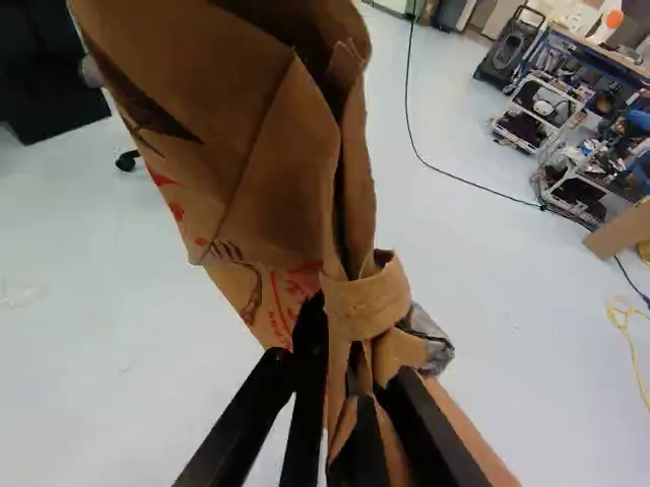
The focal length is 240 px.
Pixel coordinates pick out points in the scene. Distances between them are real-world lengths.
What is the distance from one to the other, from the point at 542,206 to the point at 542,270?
802 millimetres

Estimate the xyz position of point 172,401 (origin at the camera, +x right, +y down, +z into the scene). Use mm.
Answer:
(-518, 476, 774)

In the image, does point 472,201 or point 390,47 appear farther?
point 390,47

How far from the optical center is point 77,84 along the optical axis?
3.958 feet

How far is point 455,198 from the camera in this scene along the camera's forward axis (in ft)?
5.956

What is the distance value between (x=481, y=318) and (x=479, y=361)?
0.236 meters

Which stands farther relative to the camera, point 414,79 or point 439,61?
point 439,61

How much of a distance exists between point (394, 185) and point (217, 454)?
1.797 meters

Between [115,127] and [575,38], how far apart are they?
5.178 metres

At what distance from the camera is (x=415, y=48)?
427.8 cm

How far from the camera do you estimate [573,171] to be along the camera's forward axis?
1853 millimetres

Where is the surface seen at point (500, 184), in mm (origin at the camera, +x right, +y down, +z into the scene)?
(1449, -604, 2105)

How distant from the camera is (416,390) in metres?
0.108

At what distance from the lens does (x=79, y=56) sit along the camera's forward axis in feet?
3.599

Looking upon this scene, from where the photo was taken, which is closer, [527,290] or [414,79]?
[527,290]

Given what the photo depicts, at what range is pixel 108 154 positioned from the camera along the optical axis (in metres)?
1.282

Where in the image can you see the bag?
(259, 162)

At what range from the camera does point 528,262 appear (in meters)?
1.584
